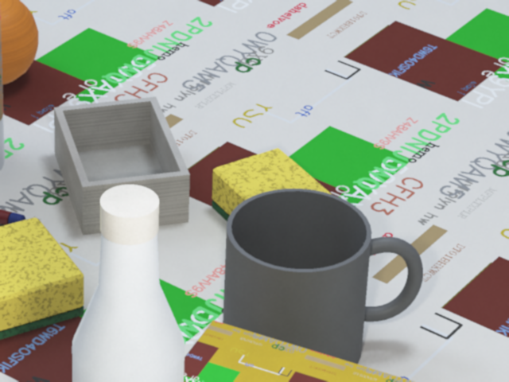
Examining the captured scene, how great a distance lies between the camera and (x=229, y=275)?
1.340 metres

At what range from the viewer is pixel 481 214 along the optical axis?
4.991 feet

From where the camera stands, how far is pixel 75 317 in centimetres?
140.5

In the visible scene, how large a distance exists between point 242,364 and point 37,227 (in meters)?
0.235

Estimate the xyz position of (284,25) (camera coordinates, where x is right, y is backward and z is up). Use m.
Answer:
(0.024, -1.730, 0.132)

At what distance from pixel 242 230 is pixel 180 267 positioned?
0.101 metres

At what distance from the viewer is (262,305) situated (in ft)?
4.343

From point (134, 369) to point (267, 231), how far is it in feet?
0.879

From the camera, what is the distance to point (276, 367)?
125.3 cm

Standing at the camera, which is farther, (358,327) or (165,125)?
(165,125)

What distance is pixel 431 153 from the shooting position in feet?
5.196

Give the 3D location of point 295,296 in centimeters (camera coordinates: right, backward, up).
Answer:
(2.5, -131.3, -6.3)

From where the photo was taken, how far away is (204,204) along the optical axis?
151.8cm

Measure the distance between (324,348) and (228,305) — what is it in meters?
0.066

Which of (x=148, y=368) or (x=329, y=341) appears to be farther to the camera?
(x=329, y=341)

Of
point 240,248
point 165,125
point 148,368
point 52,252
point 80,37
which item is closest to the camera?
point 148,368

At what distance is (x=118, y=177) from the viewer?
5.039ft
